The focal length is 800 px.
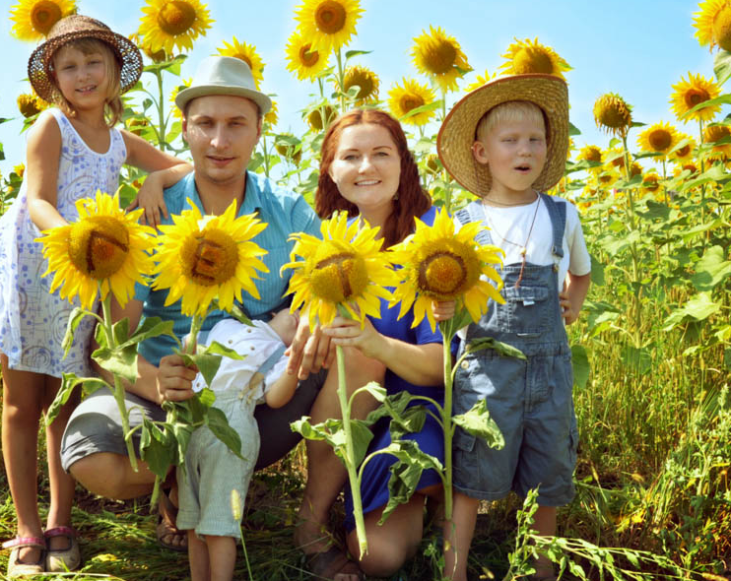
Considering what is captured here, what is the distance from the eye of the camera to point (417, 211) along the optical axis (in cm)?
303

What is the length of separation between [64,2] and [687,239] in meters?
3.38

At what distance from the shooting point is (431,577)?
2632 mm

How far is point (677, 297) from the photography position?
17.5 ft

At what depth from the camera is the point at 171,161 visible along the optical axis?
331cm

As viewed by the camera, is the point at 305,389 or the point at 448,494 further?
the point at 305,389

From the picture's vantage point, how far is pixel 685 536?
8.59 feet

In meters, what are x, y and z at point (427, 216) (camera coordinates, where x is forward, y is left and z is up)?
(2.73, -0.21, 0.25)

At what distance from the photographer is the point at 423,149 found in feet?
12.1

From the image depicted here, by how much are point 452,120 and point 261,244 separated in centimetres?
82

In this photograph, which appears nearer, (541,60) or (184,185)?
(184,185)

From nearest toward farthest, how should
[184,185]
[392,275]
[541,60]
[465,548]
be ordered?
[392,275], [465,548], [184,185], [541,60]

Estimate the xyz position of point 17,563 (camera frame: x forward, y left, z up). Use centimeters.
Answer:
(269, 119, -93)

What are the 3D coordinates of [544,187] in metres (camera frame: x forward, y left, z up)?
(2.86, -0.63, 0.36)

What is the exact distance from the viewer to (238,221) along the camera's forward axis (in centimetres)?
204

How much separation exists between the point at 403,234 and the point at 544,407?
33.4 inches

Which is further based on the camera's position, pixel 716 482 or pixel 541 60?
pixel 541 60

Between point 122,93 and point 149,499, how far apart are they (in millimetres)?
1741

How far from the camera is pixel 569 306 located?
107 inches

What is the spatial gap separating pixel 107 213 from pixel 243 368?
0.67 metres

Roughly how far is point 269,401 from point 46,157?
1.16 meters

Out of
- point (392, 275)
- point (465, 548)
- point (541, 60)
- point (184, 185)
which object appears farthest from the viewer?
point (541, 60)

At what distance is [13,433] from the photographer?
2856mm
